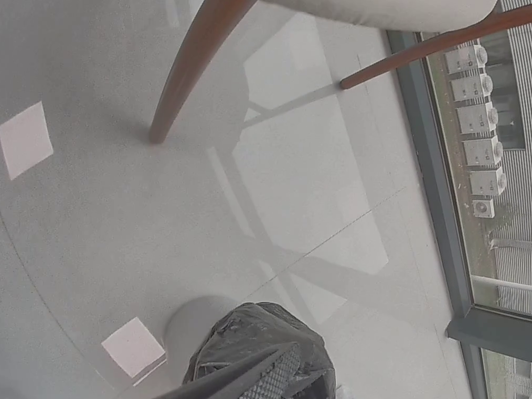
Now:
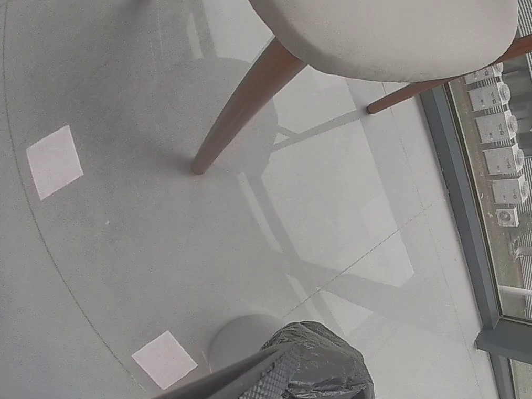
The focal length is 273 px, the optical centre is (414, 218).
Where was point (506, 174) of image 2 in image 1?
[484, 166]
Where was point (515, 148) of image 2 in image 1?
[495, 140]
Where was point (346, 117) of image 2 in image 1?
[319, 92]
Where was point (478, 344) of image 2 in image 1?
[449, 333]
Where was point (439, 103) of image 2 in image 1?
[417, 83]
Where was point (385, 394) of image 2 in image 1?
[354, 382]
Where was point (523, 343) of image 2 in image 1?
[495, 333]
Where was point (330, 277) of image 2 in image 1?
[295, 259]
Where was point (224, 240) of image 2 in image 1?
[182, 216]
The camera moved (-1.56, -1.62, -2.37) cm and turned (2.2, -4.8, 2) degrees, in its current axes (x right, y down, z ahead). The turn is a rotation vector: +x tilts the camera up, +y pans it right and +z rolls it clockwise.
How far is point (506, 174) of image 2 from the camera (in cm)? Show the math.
Match in image 1: (484, 166)
Lens distortion: small
Corrected for the turn = (484, 166) rotated by (-2.2, 4.8, -2) degrees = (507, 173)
Parallax in x = 507 − 506 = 1 px, too small to triangulate
Depth by eye ≈ 84.3 cm
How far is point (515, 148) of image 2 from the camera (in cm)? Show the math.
Match in image 1: (495, 140)
Lens distortion: too large to triangulate
Depth by eye ≈ 78.6 cm
